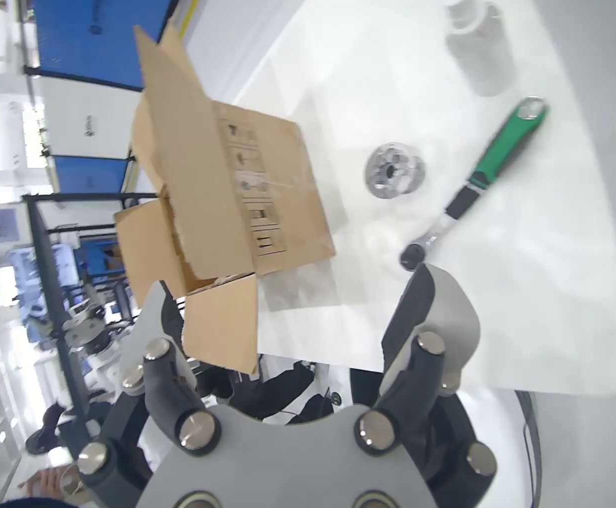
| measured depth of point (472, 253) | 27.4 cm |
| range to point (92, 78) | 195.8 cm |
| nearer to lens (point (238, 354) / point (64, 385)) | point (238, 354) |
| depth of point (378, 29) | 29.5 cm |
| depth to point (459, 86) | 25.2 cm |
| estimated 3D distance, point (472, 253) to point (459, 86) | 18.5 cm |
